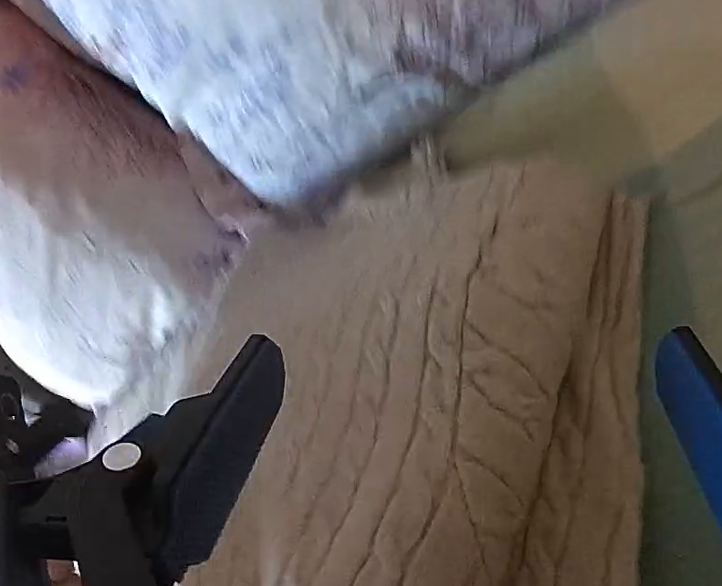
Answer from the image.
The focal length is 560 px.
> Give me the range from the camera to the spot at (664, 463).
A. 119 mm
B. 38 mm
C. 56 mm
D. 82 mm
A
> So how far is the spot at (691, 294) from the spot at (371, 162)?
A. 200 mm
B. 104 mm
A
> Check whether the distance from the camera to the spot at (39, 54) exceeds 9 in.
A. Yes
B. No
A
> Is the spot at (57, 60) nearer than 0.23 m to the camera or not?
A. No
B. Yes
A
